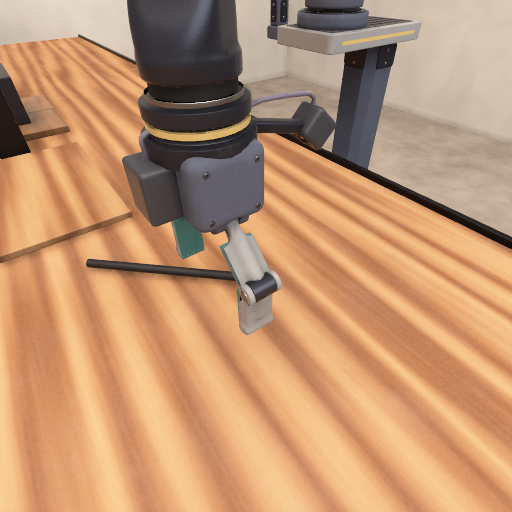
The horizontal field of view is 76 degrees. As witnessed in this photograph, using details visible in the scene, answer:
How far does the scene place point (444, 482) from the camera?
220mm

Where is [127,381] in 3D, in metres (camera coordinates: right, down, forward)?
(-0.108, 0.105, 0.277)

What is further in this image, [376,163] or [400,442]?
[376,163]

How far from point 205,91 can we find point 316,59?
427.8cm

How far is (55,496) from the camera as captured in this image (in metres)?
0.217

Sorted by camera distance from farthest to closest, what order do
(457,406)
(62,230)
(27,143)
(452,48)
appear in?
(452,48)
(27,143)
(62,230)
(457,406)

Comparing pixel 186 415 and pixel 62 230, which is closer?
pixel 186 415

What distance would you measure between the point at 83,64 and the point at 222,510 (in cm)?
143.0

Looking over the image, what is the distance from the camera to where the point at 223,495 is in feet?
0.710

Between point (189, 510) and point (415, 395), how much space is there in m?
0.186

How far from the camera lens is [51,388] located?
0.897 ft

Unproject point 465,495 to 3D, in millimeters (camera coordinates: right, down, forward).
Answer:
(136, 156, 215)

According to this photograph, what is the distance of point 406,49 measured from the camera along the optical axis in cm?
293.6

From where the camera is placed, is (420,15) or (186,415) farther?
(420,15)

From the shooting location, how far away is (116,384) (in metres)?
0.275

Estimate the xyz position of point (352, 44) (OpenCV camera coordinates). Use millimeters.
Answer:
(173, -378, 589)

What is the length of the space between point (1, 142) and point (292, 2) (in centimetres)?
422.3

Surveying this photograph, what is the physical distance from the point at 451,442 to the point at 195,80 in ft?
0.947

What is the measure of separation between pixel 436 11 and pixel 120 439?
11.586ft

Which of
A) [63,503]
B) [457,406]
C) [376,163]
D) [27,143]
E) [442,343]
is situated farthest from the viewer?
[376,163]

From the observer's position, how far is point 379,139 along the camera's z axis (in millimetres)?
2681

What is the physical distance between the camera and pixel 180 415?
25.5 centimetres

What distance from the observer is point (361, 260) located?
38.5 cm
